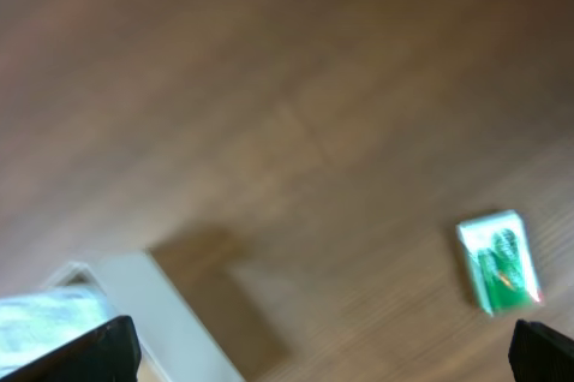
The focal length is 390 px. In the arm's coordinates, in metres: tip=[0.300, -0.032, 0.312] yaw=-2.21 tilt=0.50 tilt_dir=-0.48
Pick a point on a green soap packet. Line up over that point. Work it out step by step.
Green soap packet: at (494, 237)
Where the gripper would land: (362, 246)
Offset right in the image ~ 0.132 m
Offset up in the image ~ 0.012 m
Image right, in the arm's axes = (cos(yaw), sin(yaw)) = (cos(-2.21), sin(-2.21)) = (-0.597, -0.803)
Image up, in the arm's axes = (-sin(yaw), cos(yaw)) = (0.803, -0.597)
Move = offset right * image right + offset up * image up = 0.132 * (-0.597, -0.803) + 0.012 * (0.803, -0.597) = (-0.069, -0.113) m
New position = tip + move = (0.300, -0.032) + (-0.069, -0.113) = (0.231, -0.145) m
Distance to move = sqrt((-0.069)**2 + (-0.113)**2) = 0.132 m
Lined up already (within 0.02 m)? 0.132 >= 0.02, so no
